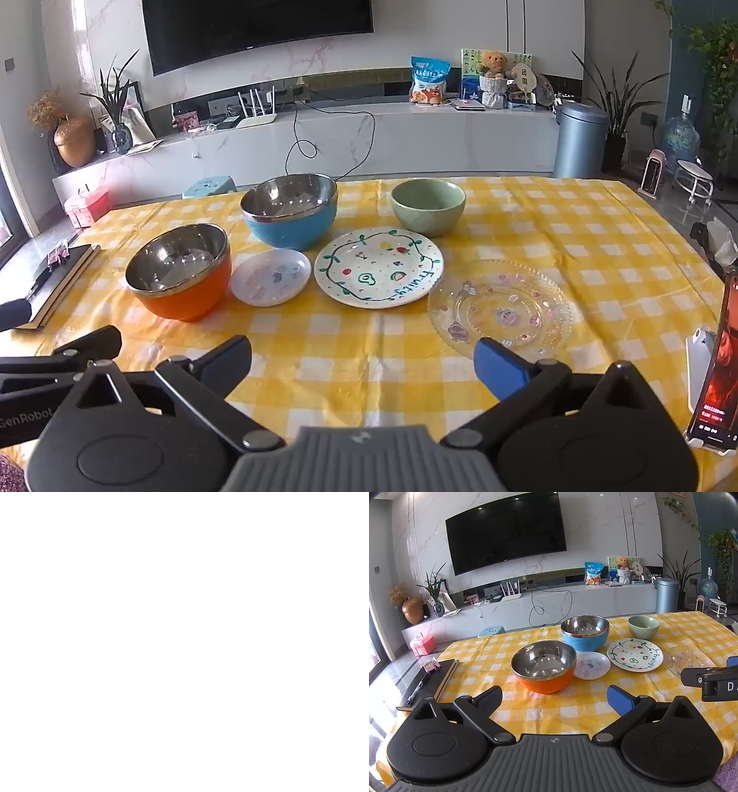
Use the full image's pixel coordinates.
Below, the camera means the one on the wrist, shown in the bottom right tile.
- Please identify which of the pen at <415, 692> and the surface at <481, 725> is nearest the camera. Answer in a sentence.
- Checking the pen at <415, 692> against the surface at <481, 725>, the one with less depth is the surface at <481, 725>.
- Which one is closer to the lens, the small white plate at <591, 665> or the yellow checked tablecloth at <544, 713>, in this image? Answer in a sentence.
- Between the small white plate at <591, 665> and the yellow checked tablecloth at <544, 713>, the one more in the foreground is the yellow checked tablecloth.
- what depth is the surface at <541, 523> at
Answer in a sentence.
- From the viewpoint of this photo, the surface at <541, 523> is 130.7 cm away.
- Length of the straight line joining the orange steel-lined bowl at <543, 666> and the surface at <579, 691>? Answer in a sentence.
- The straight-line distance between the orange steel-lined bowl at <543, 666> and the surface at <579, 691> is 8.8 cm.
